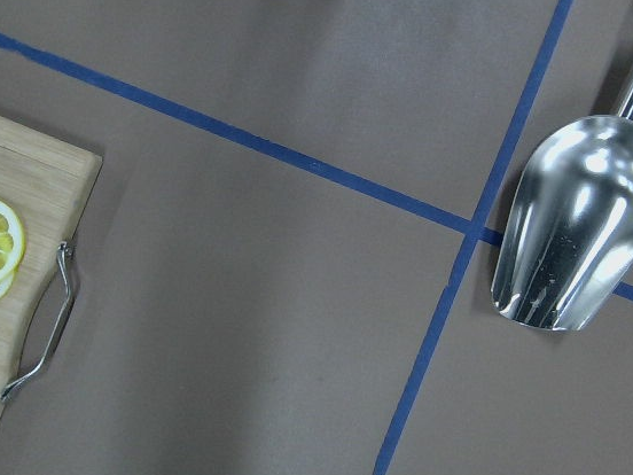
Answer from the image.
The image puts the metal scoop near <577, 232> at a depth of 347 millimetres.
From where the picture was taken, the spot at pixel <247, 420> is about 369 millimetres away.
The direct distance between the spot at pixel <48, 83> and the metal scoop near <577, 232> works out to 372 millimetres.
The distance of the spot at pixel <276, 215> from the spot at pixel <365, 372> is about 126 millimetres.
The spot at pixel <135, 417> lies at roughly 367 millimetres from the camera.
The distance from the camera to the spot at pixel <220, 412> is 368 millimetres.
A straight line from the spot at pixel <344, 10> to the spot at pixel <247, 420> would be 294 millimetres long.
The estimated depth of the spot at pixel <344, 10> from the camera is 373 millimetres.
